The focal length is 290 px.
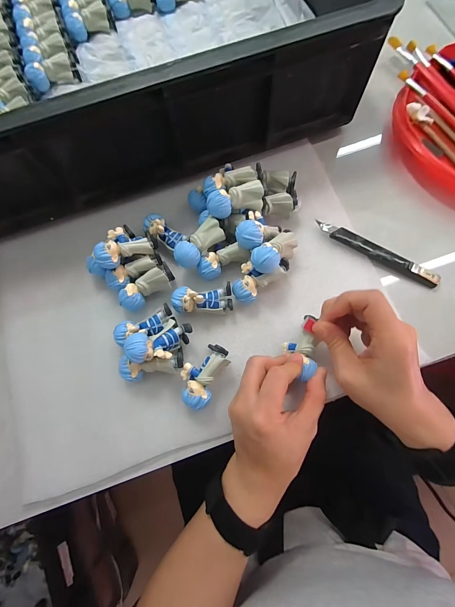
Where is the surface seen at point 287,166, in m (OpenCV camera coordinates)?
(0.073, -0.168, 0.358)

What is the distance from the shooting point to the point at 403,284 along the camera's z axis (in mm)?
311

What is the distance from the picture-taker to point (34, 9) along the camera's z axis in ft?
1.249

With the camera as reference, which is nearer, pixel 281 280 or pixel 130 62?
pixel 281 280

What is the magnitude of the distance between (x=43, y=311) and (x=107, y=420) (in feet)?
0.465

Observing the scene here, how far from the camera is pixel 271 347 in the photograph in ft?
0.956

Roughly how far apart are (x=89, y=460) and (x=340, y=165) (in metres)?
0.436

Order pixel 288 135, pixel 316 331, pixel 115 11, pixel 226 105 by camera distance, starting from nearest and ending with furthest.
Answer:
pixel 316 331
pixel 226 105
pixel 288 135
pixel 115 11

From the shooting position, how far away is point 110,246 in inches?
11.06

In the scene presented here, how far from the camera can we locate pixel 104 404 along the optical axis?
28.1cm

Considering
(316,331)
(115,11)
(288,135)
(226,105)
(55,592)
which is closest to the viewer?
(316,331)

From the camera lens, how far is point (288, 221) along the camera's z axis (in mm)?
336

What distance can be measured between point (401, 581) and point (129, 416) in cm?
26.6

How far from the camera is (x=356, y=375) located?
0.228 m

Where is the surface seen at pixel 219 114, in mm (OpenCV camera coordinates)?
(-9, -195, 301)

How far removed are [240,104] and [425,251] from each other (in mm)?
254

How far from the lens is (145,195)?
1.187 ft

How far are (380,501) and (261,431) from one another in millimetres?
251

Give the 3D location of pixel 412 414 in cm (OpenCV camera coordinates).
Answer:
(14.2, 8.6, 22.0)

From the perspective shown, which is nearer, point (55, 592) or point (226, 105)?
point (226, 105)

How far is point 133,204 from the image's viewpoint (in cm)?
36.2

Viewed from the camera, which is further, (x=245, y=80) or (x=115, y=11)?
(x=115, y=11)

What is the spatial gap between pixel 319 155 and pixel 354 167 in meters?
0.045
